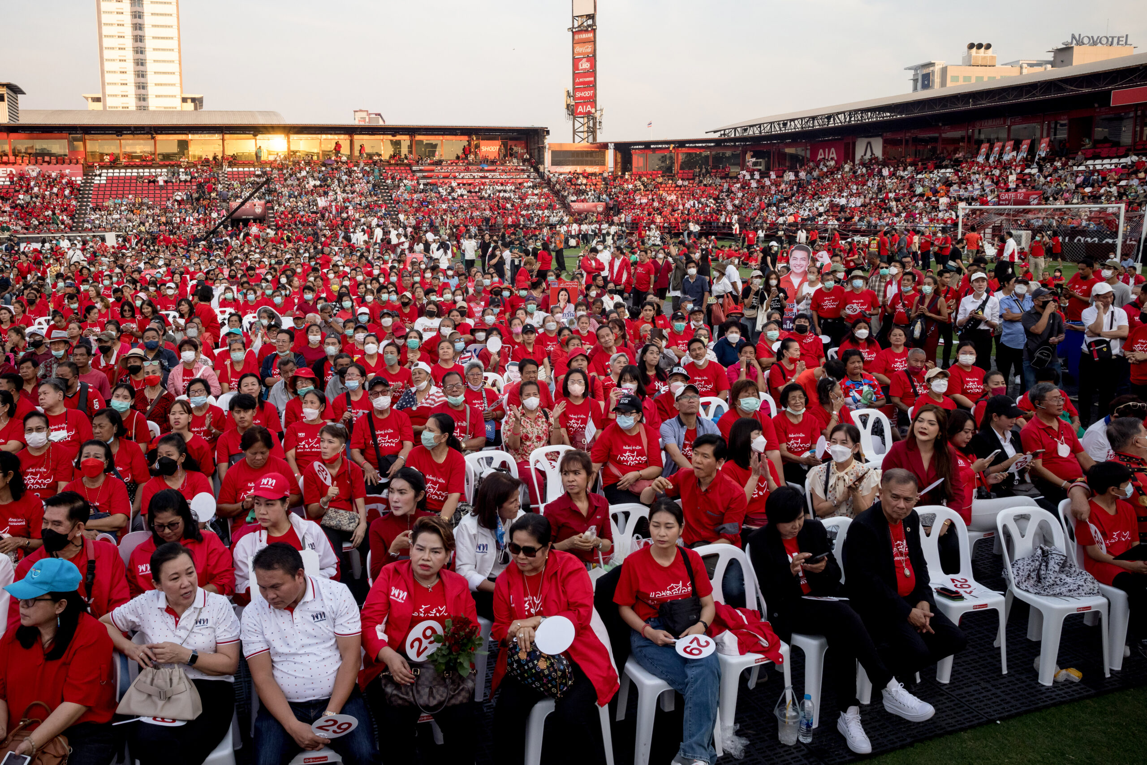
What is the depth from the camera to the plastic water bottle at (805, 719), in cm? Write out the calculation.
Opposite edges: (807, 694), (805, 744)
Actual size across the view ≈ 26.0 cm
Size in the image = √((807 - 805)² + (744 - 694)²) = 50 px
Focal length ≈ 760 px
Distance = focal length · actual size / size in the image = 760 · 26.0 / 50 = 395.2 cm
